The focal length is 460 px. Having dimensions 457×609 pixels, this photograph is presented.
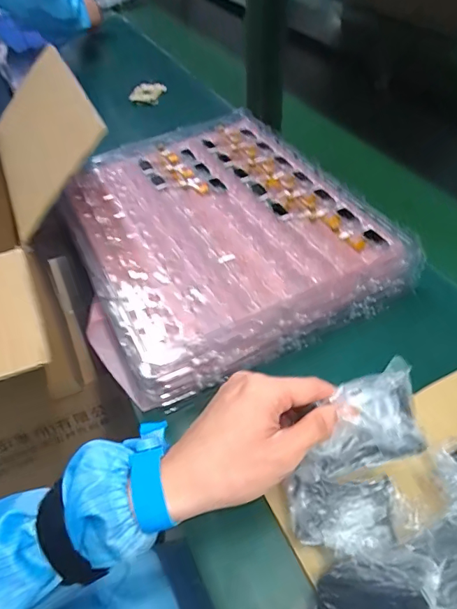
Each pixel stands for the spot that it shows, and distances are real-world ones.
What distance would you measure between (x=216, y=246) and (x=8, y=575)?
1.096ft

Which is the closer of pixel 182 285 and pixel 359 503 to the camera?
pixel 359 503

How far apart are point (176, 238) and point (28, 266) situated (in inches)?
6.49

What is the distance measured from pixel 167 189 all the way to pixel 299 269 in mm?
214

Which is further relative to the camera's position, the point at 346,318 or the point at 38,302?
the point at 38,302

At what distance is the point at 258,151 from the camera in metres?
0.610

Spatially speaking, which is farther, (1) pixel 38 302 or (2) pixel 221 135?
(2) pixel 221 135

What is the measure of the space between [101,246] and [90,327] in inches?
3.91

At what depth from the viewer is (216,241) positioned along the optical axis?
49.6 centimetres

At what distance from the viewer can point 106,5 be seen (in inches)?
54.16

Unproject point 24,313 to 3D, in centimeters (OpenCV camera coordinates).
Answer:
(-23.1, 1.0, 51.9)

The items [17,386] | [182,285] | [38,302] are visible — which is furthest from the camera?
[17,386]

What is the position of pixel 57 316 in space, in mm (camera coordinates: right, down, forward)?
(-216, 15, 578)

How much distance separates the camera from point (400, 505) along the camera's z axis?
1.090 feet

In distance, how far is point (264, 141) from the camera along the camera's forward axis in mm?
627

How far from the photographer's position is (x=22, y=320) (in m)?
0.523

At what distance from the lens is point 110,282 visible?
45.2 cm

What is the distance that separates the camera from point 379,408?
0.306m

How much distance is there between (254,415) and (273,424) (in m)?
0.015

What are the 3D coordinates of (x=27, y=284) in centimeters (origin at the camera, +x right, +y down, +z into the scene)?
(-22.3, -2.2, 50.7)

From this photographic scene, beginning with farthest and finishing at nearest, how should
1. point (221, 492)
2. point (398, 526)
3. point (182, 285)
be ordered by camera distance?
1. point (182, 285)
2. point (398, 526)
3. point (221, 492)

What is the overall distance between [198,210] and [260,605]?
388mm

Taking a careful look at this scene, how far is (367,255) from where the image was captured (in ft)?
1.506
